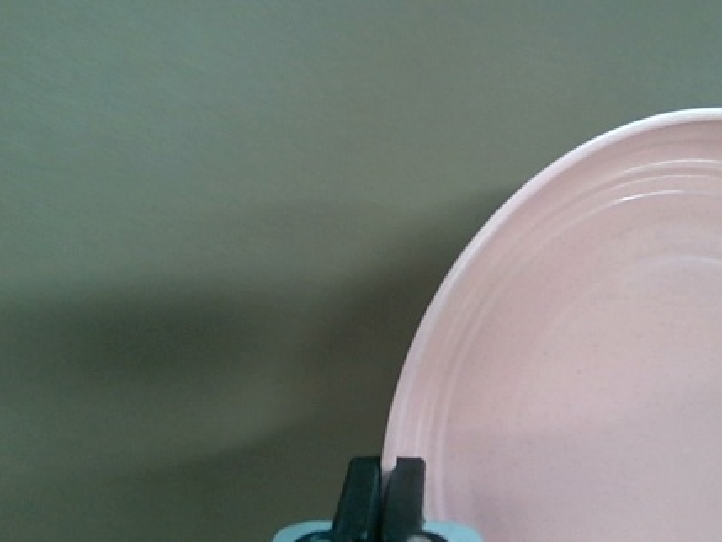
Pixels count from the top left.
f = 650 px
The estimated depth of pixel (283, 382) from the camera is 0.235 m.
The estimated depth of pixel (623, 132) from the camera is 0.170 m.
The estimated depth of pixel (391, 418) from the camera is 0.158 m.
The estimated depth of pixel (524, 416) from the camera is 0.180 m.
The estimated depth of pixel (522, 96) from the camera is 0.254 m.
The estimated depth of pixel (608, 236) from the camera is 0.182 m.
